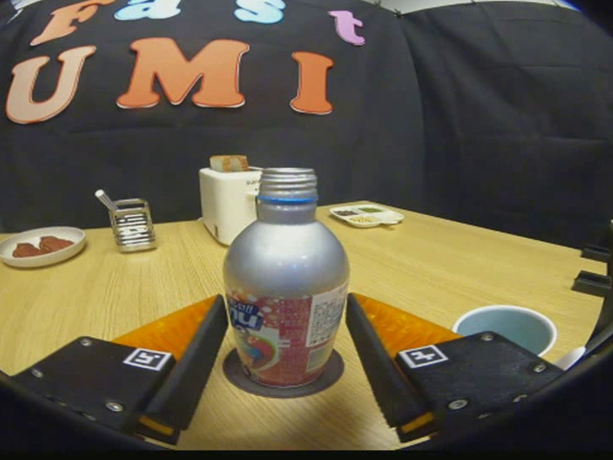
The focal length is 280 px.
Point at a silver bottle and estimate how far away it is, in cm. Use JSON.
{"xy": [285, 285], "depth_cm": 11.6}
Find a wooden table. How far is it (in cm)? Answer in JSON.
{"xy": [86, 293], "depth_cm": 26.0}
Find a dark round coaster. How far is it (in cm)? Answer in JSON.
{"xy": [330, 374], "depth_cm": 16.1}
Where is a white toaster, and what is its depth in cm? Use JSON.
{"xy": [226, 202], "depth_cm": 46.1}
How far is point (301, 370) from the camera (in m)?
0.137
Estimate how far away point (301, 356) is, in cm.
13.1
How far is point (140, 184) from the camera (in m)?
0.638
